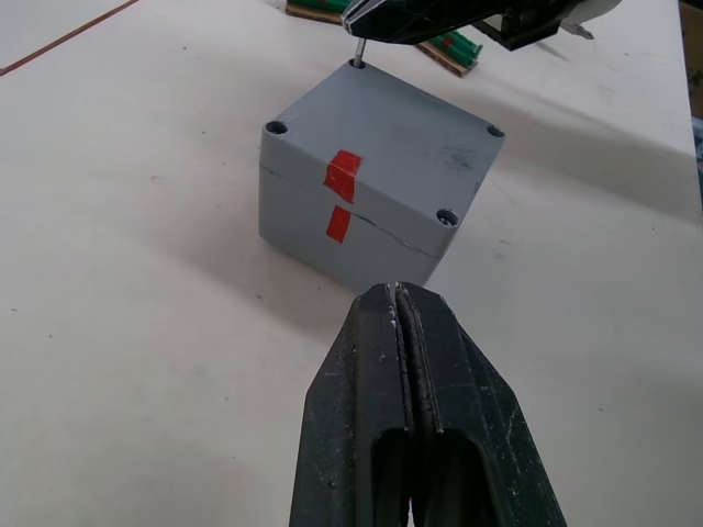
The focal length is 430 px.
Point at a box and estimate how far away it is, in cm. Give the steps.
Location: (375, 167)
Opposite edges: (264, 125), (459, 225)
Size in the image = √((459 − 264)² + (225 − 125)²) = 219 px
Real size ≈ 7.5 cm
Distance from the camera = focal length × real size / size in the image = 430 × 7.5 / 219 = 14.7 cm
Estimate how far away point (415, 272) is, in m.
0.159
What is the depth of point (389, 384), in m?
0.063
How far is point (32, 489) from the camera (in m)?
0.124
